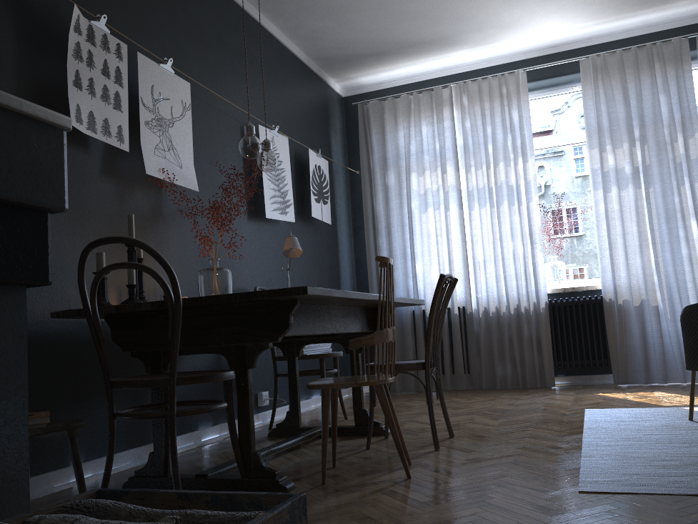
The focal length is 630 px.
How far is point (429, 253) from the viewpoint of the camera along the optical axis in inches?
228

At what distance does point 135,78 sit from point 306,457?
84.3 inches

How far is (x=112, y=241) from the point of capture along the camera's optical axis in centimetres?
204

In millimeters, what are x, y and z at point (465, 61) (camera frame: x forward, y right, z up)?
(5891, 1078, 1857)

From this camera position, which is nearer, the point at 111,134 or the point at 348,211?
the point at 111,134

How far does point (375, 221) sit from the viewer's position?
19.7 ft

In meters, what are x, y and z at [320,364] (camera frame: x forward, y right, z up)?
(3.90, -0.18, -0.63)

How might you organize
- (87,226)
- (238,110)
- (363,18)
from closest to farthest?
(87,226)
(238,110)
(363,18)

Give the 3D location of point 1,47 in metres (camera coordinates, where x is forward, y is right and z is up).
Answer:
(2.60, -1.41, 0.87)

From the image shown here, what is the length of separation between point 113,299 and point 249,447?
1.15 m

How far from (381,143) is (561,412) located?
3174 millimetres

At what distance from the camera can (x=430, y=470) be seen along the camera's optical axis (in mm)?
2473

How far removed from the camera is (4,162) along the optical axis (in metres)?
1.02

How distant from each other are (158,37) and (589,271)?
4.05 m

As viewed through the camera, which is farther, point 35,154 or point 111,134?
point 111,134

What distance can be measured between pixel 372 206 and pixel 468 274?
3.69 ft

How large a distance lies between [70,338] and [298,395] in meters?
1.34

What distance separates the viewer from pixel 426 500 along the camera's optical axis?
2.04 m

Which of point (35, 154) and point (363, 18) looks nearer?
point (35, 154)

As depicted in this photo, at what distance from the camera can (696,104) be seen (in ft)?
17.9

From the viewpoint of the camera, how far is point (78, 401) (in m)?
2.77

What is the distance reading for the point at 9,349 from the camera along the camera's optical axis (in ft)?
3.40

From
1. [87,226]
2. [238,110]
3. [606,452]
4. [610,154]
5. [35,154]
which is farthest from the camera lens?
[610,154]
